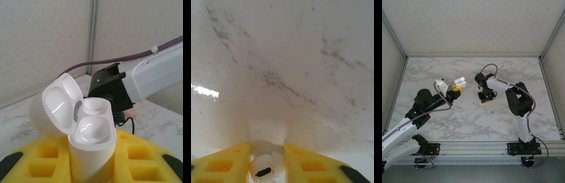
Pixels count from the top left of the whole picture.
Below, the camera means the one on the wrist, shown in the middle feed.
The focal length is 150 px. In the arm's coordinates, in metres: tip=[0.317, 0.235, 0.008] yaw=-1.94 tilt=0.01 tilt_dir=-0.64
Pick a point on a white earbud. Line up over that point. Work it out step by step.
White earbud: at (264, 169)
Spot straight below the gripper: (267, 149)
Offset right in the image: about -0.002 m
Offset up in the image: about -0.002 m
Image right, in the arm's axes = (cos(yaw), sin(yaw)) = (cos(-1.94), sin(-1.94)) = (-0.361, -0.933)
Image up, in the arm's axes = (-sin(yaw), cos(yaw)) = (0.933, -0.361)
Move = offset right * image right + offset up * image up = -0.002 * (-0.361, -0.933) + (-0.002) * (0.933, -0.361) = (-0.001, 0.003) m
Goal = tip + move = (0.317, 0.235) + (-0.001, 0.003) = (0.316, 0.238) m
Distance to move = sqrt((-0.001)^2 + 0.003^2) = 0.003 m
Lined up to begin with (within 0.02 m)? 0.003 < 0.02, so yes
